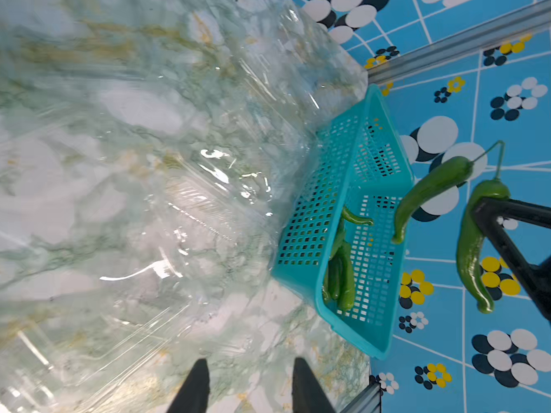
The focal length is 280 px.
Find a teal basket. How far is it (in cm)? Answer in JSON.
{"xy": [362, 177], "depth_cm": 59.9}
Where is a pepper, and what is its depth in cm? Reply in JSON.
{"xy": [348, 280], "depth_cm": 43.3}
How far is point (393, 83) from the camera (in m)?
0.678
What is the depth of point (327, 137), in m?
0.469
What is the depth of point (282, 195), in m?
0.433
